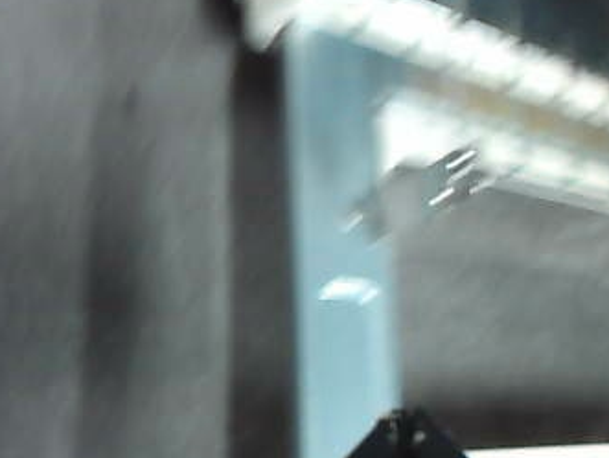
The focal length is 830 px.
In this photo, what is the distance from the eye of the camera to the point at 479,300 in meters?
0.30

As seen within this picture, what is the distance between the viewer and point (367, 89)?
0.25 metres

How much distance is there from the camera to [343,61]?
0.25 m

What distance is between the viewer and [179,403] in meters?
0.23

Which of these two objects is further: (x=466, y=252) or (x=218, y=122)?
(x=466, y=252)

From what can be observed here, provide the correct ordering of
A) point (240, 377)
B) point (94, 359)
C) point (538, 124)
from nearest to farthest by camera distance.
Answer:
point (94, 359)
point (240, 377)
point (538, 124)

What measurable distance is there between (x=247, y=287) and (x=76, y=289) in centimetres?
5.0

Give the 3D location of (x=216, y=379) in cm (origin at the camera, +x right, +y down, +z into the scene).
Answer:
(-2.5, 4.3, 24.1)

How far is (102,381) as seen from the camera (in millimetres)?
224

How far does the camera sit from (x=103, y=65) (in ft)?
0.80

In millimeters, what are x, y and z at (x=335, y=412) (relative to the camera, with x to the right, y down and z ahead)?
(8, 48, 216)

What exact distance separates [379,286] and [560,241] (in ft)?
0.44

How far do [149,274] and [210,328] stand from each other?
2.3 cm

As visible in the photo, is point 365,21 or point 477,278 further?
point 477,278

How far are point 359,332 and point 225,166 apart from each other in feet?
0.23

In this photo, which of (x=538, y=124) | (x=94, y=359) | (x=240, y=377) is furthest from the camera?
(x=538, y=124)

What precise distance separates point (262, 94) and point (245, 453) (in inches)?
4.37

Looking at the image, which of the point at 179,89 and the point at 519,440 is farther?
the point at 519,440

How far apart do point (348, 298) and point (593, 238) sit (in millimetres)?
168

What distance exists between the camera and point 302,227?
227mm

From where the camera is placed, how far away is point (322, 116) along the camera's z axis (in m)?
0.24

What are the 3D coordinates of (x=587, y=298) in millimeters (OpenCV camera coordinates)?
(119, 29, 340)

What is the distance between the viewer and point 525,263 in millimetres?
323
